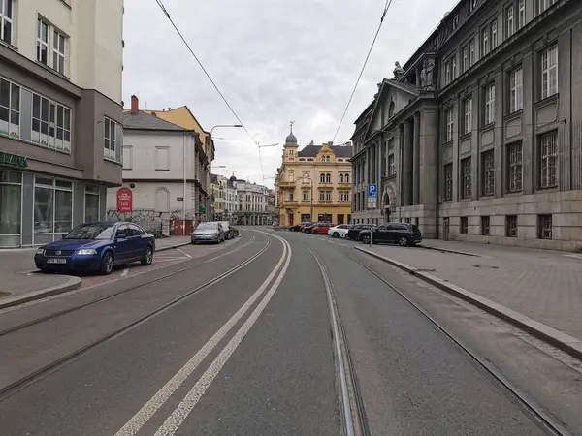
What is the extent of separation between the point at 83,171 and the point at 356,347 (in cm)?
2080

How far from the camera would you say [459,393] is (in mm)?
4277

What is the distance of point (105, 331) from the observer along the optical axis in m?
6.47

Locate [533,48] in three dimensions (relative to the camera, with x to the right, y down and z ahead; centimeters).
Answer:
(1314, -919, 2545)

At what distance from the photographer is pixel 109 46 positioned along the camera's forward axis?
24.2 meters

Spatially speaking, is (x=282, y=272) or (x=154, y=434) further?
(x=282, y=272)

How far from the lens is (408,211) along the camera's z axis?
138ft

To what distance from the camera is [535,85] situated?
25188 mm

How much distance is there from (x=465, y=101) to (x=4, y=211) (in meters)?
30.2

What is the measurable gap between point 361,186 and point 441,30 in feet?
95.0

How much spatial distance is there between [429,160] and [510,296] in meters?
31.2

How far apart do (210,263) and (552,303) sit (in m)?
11.7

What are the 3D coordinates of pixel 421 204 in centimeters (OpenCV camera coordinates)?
(1086, -109, 3903)

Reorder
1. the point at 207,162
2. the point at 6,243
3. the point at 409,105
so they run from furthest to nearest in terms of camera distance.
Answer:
the point at 207,162 > the point at 409,105 > the point at 6,243

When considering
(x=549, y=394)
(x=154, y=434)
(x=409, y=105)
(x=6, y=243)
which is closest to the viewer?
(x=154, y=434)

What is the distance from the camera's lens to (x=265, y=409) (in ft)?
12.6

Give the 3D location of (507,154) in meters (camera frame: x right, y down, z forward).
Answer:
(13.10, -3.84, 28.33)

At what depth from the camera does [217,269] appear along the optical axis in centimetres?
1478

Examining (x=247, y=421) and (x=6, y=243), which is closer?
(x=247, y=421)

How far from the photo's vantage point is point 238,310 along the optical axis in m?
7.93

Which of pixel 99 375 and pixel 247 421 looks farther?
pixel 99 375

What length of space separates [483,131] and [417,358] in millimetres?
29337

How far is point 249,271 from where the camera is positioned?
14.2m
